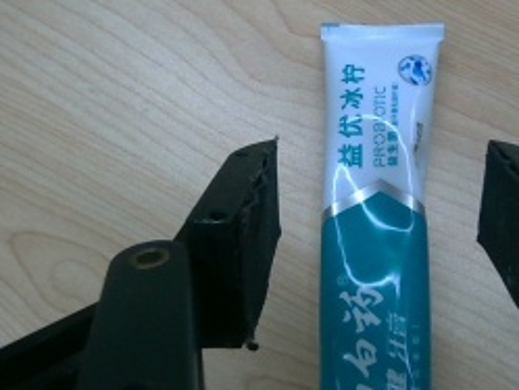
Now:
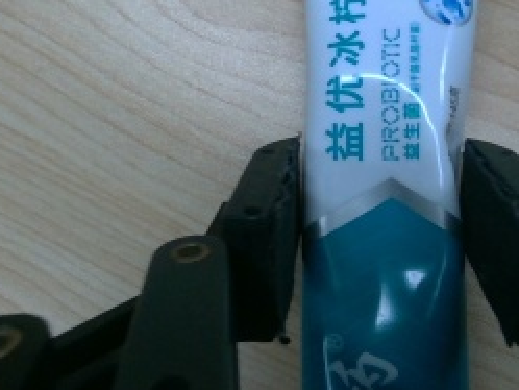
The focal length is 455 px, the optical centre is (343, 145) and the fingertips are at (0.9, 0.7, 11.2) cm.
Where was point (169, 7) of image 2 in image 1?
[233, 71]
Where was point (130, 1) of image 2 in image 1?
[207, 66]
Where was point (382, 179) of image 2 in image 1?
[374, 179]
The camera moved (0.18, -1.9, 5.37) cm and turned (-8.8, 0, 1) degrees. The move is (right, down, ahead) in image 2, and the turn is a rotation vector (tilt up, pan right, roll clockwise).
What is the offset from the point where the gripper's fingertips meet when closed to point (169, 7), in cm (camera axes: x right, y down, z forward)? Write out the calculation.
Same point in image 1: (233, 71)
Lens distortion: small
Without the rotation = (233, 71) rotated by (8.8, 0, -1) degrees = (227, -1)
Parallax in x = 227 - 169 = 58 px
Pixels from centre = 227 - 343 = -116 px
Depth = (focal length * move right - pixels from centre * move ahead) / parallax = (455 * 0.18 - (-116) * 5.37) / 58 = (81.9 - (-622.92)) / 58 = 704.82 / 58 = 12.2 cm
Right of the camera = (x - centre x) * depth / focal length = (169 - 343) * 12.2 / 455 = -4.7 cm
Down from the camera = (y - centre y) * depth / focal length = (7 - 145) * 12.2 / 455 = -3.7 cm
From the fingertips = (right, down, depth) - fingertips = (-4.7, -3.7, 12.2) - (0.9, 0.7, 11.2) = (-5.6, -4.4, 1.0) cm
Between the fingers? no
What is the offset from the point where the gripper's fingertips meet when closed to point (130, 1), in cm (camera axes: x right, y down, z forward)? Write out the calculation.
Same point in image 1: (207, 66)
Lens distortion: small
Without the rotation = (207, 66) rotated by (8.8, 0, -1) degrees = (200, -6)
Parallax in x = 200 - 130 = 70 px
Pixels from centre = 200 - 343 = -143 px
Depth = (focal length * move right - pixels from centre * move ahead) / parallax = (455 * 0.18 - (-143) * 5.37) / 70 = (81.9 - (-767.91)) / 70 = 849.81 / 70 = 12.1 cm
Right of the camera = (x - centre x) * depth / focal length = (130 - 343) * 12.1 / 455 = -5.7 cm
Down from the camera = (y - centre y) * depth / focal length = (1 - 145) * 12.1 / 455 = -3.8 cm
From the fingertips = (right, down, depth) - fingertips = (-5.7, -3.8, 12.1) - (0.9, 0.7, 11.2) = (-6.6, -4.5, 0.9) cm
Between the fingers? no
